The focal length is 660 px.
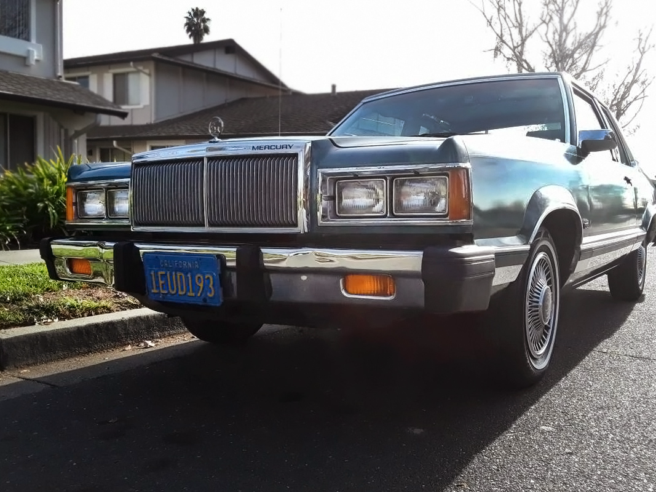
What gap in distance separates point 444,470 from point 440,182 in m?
1.10

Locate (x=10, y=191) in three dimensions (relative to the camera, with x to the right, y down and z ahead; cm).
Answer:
(-418, -72, 876)

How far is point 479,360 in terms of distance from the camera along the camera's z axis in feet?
10.6

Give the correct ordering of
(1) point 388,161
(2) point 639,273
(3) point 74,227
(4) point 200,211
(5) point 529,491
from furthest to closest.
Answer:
(2) point 639,273, (3) point 74,227, (4) point 200,211, (1) point 388,161, (5) point 529,491

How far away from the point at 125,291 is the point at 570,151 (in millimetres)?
2595

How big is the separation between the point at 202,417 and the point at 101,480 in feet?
2.26

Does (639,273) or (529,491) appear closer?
(529,491)

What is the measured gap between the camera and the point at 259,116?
25.0 meters

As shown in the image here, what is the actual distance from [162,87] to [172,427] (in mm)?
24303

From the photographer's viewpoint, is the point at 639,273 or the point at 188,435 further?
the point at 639,273

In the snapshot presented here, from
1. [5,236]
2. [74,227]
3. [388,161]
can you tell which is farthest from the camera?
[5,236]

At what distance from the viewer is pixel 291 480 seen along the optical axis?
2355 mm

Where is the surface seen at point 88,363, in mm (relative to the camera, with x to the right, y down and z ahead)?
(-1459, 718, 4044)

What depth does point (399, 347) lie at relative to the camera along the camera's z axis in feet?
13.9

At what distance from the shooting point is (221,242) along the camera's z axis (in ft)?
10.1

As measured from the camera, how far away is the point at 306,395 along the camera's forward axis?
10.9 feet

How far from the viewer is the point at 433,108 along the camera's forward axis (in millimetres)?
4297

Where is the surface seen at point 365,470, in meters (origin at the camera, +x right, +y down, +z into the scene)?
(0.14, 0.83, 2.43)

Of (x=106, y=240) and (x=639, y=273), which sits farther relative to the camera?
(x=639, y=273)

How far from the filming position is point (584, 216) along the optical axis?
3.83 m

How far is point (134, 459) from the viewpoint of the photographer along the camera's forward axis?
2.59 metres

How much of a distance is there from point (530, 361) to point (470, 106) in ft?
5.70

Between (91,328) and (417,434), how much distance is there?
2434 millimetres
